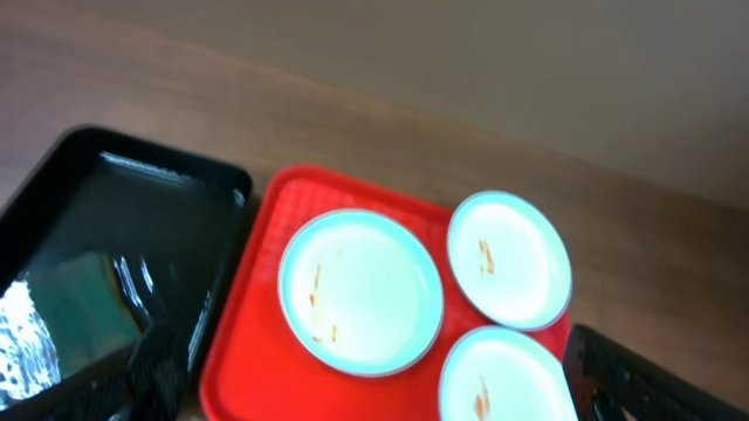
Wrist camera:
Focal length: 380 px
To line up with the black tray near (177, 199), the gripper must shift left.
The gripper's remaining advance to be level with the black tray near (177, 199) is 11.9 inches.
